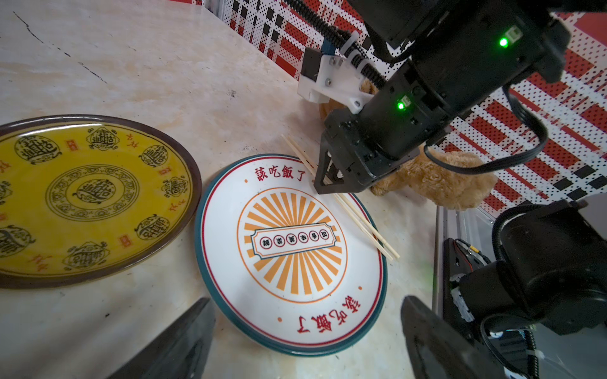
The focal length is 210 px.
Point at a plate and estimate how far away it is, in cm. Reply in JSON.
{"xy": [291, 265], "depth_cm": 20.6}
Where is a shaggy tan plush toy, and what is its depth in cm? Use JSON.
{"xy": [456, 191], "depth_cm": 26.0}
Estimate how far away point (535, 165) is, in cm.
42.8
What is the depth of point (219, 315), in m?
0.162
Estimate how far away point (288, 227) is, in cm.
23.1
